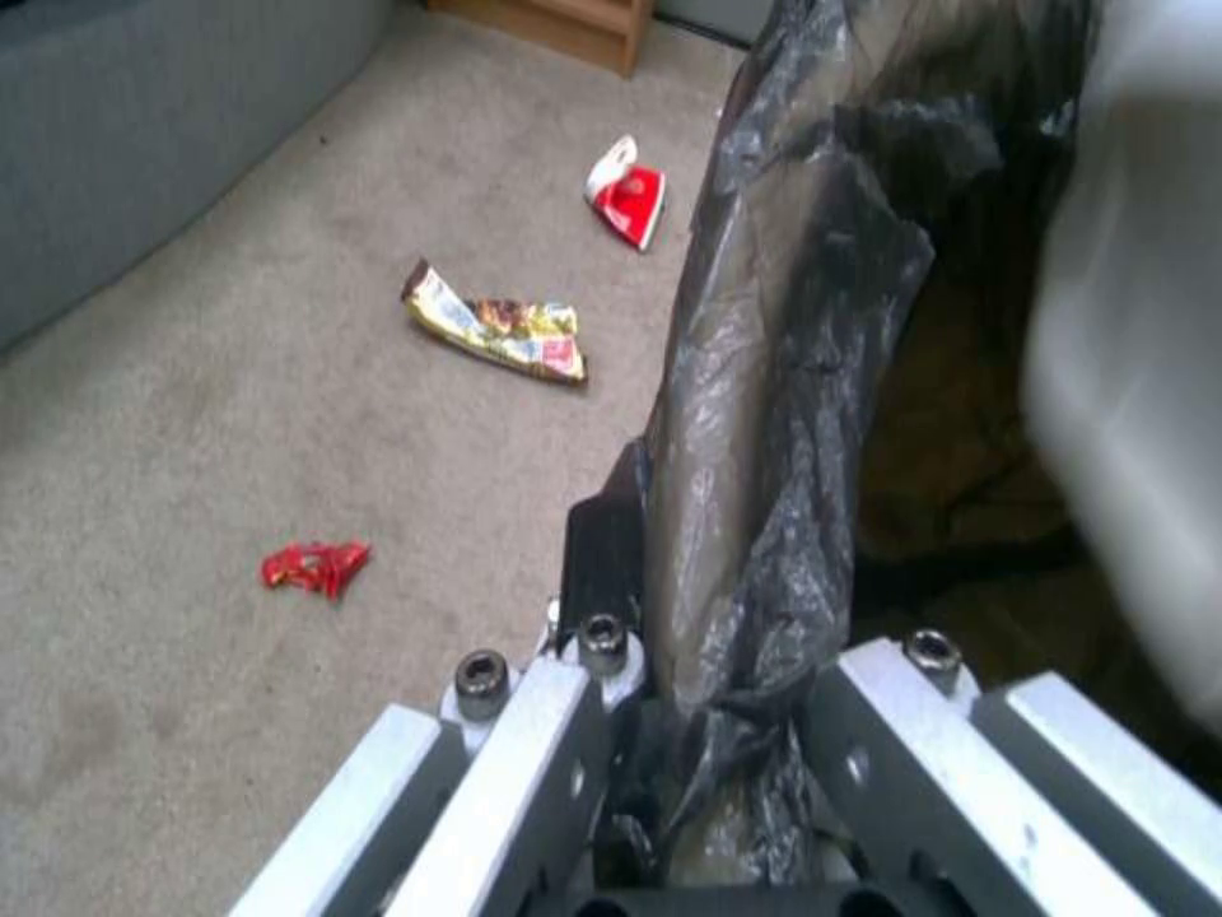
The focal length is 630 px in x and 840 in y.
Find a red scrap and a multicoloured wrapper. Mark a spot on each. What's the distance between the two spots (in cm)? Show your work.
Red scrap: at (320, 568), depth: about 47.3 cm
Multicoloured wrapper: at (519, 335), depth: about 65.2 cm
Gap in the image plane: about 20.5 cm
Depth gap = 65.2 - 47.3 = 17.9 cm
Total distance = sqrt(gap in the image plane^2 + depth gap^2) = sqrt(20.5^2 + 17.9^2) = 27.2 cm
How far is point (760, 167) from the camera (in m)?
0.128
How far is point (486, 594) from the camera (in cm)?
49.7
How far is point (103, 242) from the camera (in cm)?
56.8
